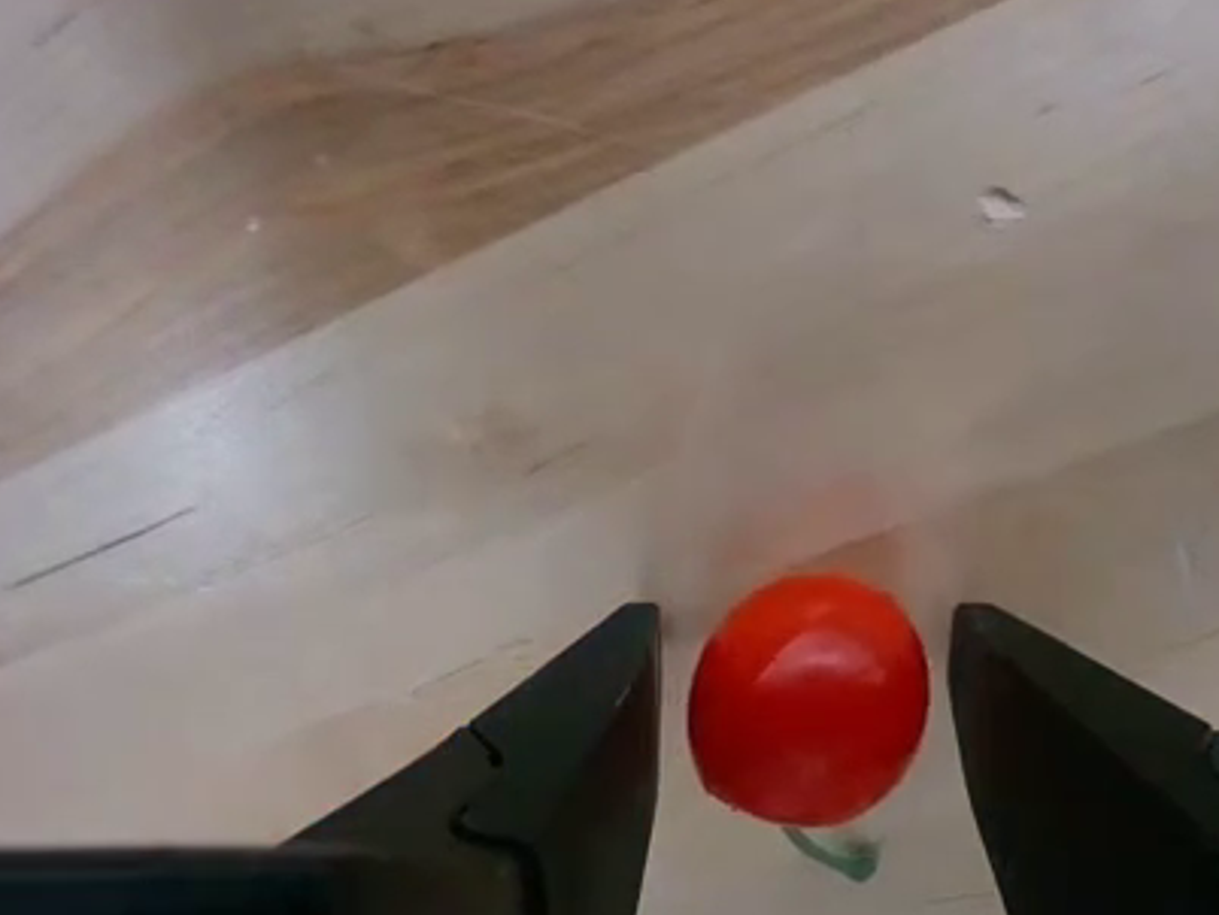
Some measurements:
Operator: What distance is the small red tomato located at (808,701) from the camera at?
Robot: ~95 mm
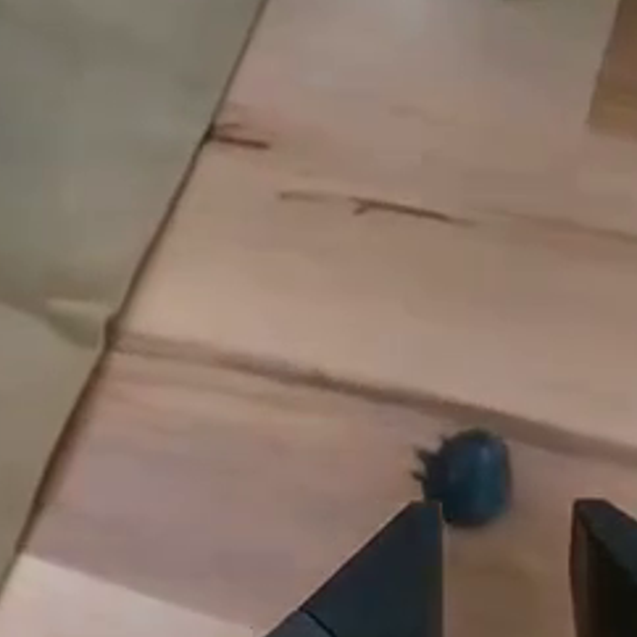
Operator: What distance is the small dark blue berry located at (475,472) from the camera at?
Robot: ~135 mm
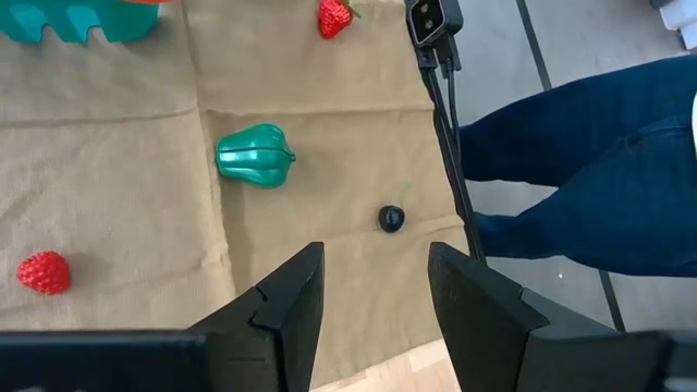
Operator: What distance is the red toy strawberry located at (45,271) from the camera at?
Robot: ~210 mm
